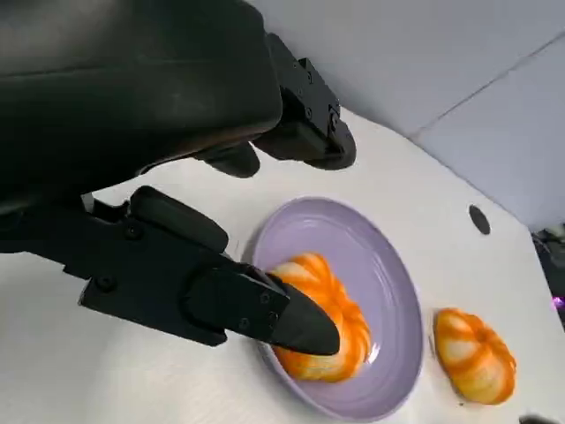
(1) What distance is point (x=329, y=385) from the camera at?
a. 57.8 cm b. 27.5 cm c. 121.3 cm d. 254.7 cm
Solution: b. 27.5 cm
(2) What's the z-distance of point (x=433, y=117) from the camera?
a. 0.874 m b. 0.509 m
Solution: b. 0.509 m
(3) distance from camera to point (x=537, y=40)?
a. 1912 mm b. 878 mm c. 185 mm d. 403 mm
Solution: d. 403 mm
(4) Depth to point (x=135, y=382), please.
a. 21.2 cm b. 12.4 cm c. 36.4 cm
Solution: a. 21.2 cm
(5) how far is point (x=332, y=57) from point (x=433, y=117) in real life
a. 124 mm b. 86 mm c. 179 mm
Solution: c. 179 mm
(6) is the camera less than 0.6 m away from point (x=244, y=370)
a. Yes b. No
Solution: a. Yes
